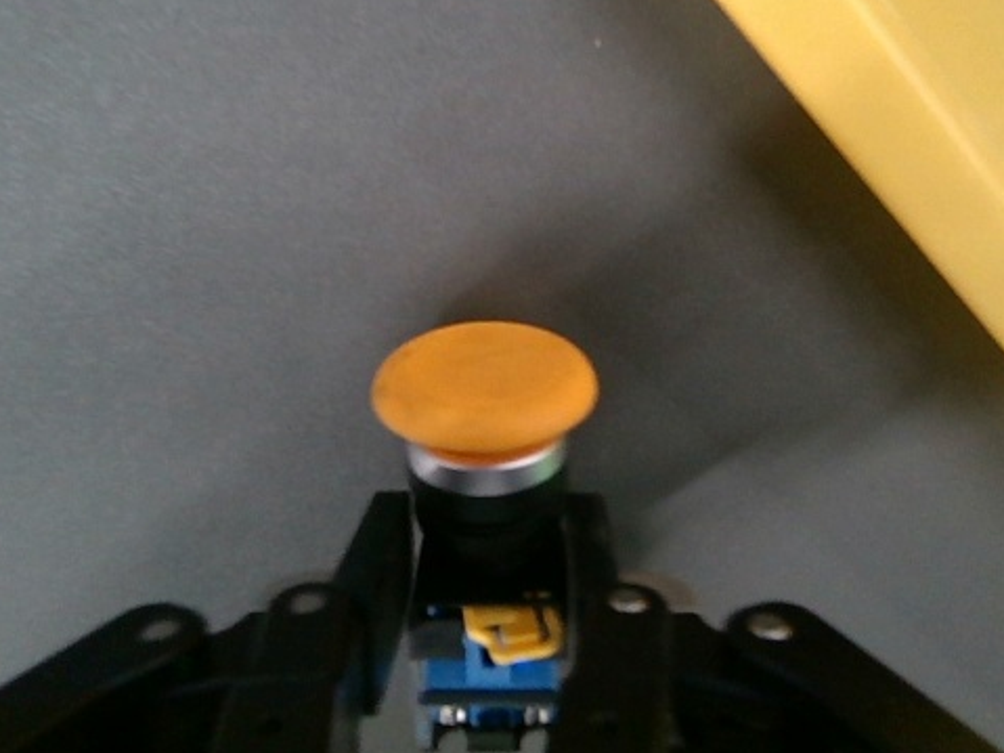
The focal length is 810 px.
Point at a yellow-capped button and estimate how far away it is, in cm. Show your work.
Pixel: (483, 393)
Endpoints: (372, 393), (596, 393)
Size in pixels = 596 − 372 = 224 px
True size ≈ 3.8 cm
Depth = focal length × true size / size in pixels = 810 × 3.8 / 224 = 13.7 cm
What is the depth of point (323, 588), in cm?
12.1
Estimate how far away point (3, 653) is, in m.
0.18
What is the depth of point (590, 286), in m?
0.16
